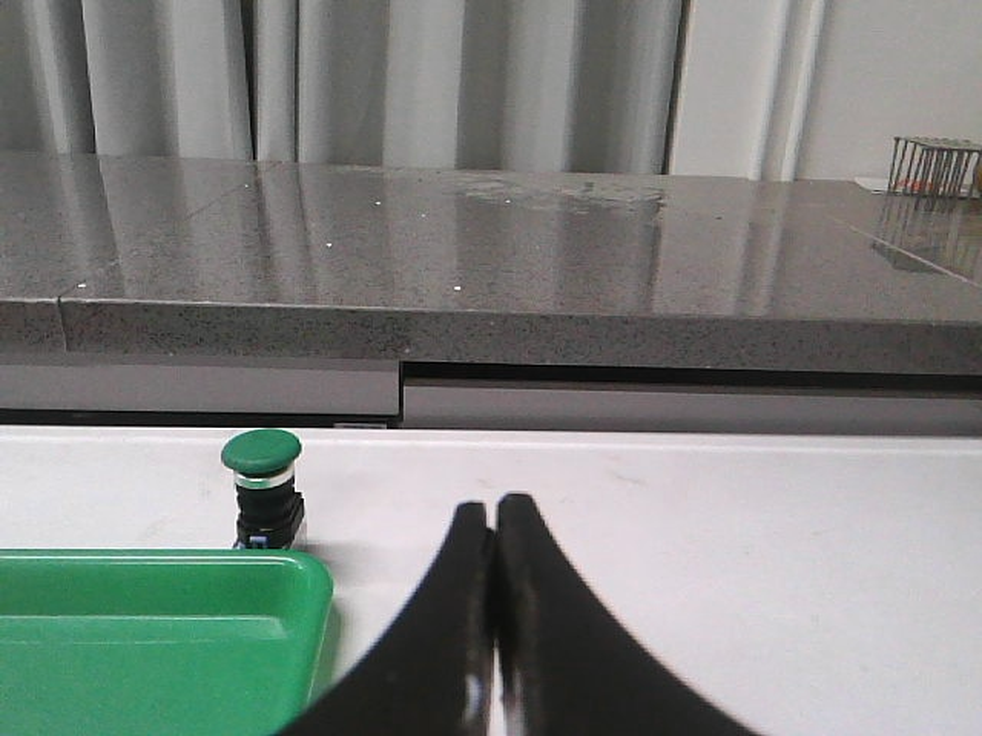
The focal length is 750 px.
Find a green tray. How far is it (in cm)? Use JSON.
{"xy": [181, 643], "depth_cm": 36.6}
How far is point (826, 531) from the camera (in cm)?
47.0
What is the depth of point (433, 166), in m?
1.109
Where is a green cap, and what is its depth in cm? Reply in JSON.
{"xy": [261, 451], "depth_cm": 38.7}
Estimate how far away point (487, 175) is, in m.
1.047
